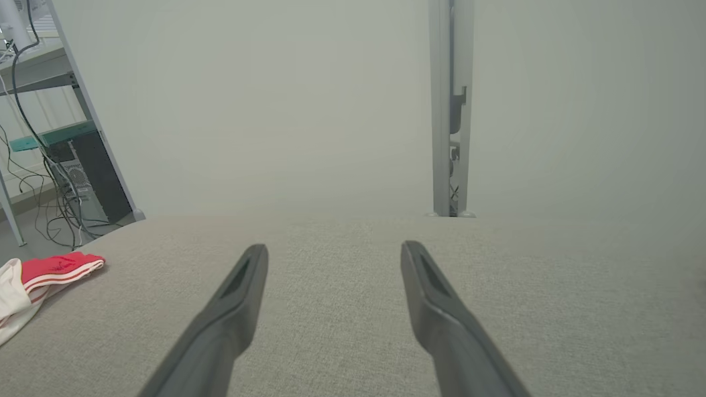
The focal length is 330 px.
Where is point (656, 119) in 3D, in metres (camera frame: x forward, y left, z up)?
(0.578, -0.501, 0.130)

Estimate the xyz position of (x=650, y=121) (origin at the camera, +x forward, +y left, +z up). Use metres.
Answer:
(0.582, -0.494, 0.127)

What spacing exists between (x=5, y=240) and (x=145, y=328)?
7.260 feet

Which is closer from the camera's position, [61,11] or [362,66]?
[362,66]

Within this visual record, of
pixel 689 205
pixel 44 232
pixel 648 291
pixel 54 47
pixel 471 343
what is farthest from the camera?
pixel 44 232

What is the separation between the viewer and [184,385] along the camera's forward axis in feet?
0.18

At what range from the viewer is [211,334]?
6.9 cm

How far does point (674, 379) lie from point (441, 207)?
571mm

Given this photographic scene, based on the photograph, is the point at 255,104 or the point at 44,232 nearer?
the point at 255,104

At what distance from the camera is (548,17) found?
0.57 metres

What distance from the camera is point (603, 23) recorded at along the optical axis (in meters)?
0.55

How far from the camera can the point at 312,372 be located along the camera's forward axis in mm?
230

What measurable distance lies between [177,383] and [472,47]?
0.69 m

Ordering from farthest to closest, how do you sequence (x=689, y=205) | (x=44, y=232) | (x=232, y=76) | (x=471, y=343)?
(x=44, y=232) → (x=232, y=76) → (x=689, y=205) → (x=471, y=343)

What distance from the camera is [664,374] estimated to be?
202 millimetres

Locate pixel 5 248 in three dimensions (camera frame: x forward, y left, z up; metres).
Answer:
(1.540, 1.815, -0.254)

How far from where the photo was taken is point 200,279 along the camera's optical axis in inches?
14.12

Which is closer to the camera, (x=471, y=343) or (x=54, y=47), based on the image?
(x=471, y=343)

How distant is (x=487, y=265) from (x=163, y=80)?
0.88 meters

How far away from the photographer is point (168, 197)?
1.00 metres

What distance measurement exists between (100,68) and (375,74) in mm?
774

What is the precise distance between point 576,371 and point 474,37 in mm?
571

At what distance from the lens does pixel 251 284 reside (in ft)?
0.28
